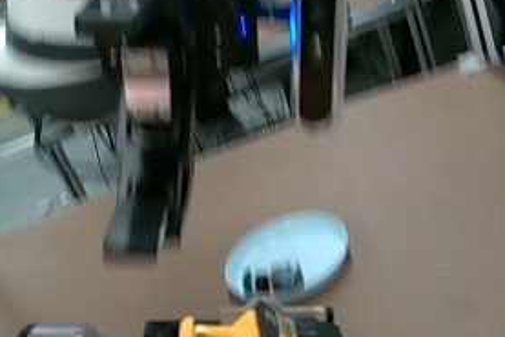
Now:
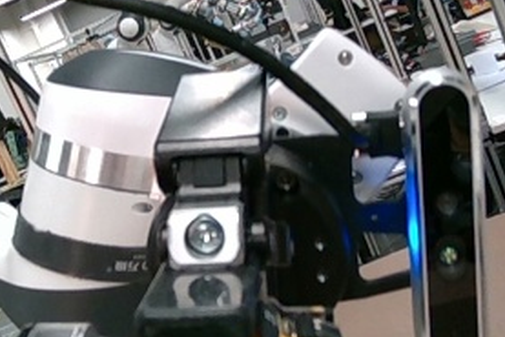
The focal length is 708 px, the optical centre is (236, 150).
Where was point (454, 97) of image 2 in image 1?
moved
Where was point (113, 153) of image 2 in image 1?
moved
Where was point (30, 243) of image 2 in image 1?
moved
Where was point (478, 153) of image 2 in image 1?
moved
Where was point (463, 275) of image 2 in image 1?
moved
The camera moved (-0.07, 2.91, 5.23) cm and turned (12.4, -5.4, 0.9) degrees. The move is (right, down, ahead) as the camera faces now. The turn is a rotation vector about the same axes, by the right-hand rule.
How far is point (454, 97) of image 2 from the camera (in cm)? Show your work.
Match in image 1: it moved, so can't triangulate
Depth by eye ~ 19.7 cm
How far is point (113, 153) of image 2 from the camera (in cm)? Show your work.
Match in image 1: it moved, so can't triangulate
Depth by eye ~ 30.4 cm
